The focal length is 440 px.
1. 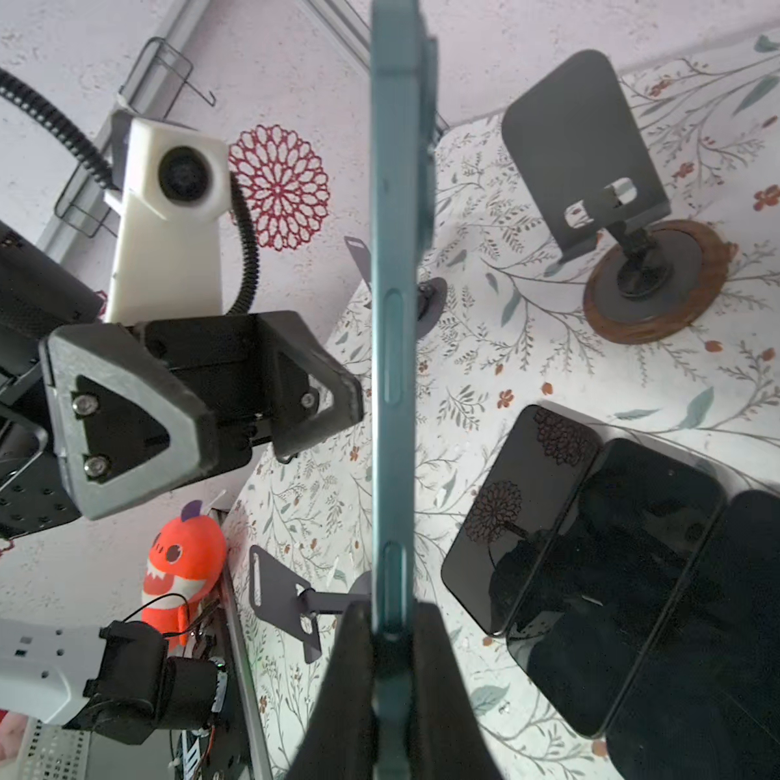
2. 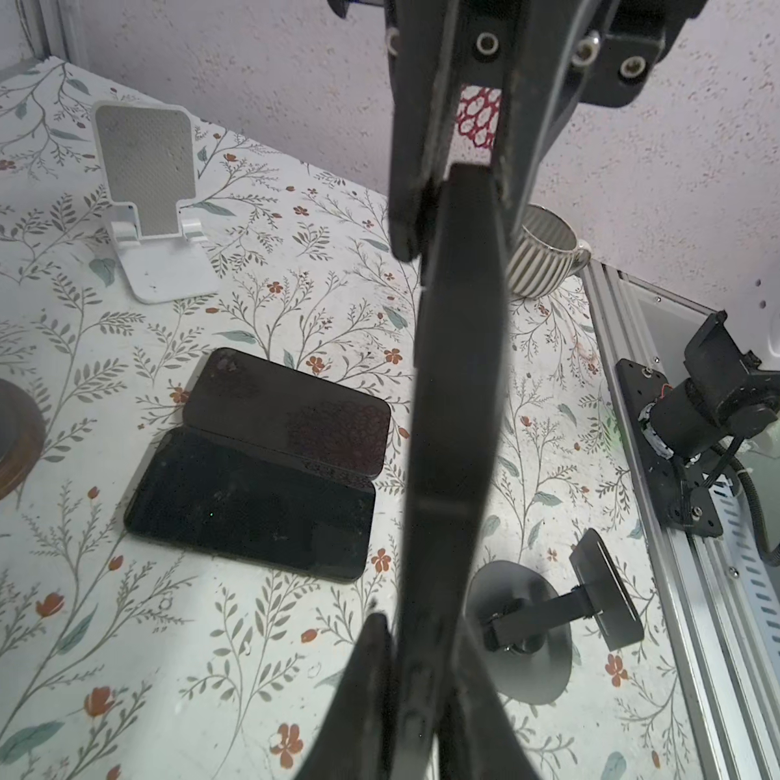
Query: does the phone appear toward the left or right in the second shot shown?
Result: left
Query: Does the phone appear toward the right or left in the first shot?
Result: right
